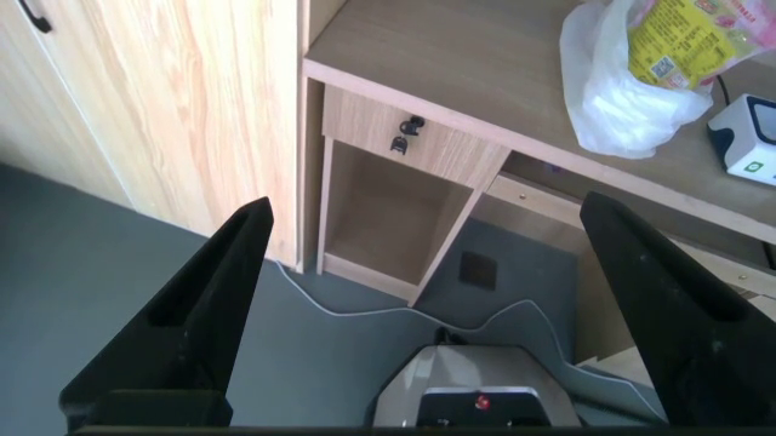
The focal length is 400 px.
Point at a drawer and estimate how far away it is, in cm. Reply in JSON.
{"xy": [449, 153], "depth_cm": 58.1}
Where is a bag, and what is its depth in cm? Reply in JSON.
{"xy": [628, 114], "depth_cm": 46.4}
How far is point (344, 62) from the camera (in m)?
0.521
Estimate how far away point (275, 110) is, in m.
0.591
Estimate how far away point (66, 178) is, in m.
0.921
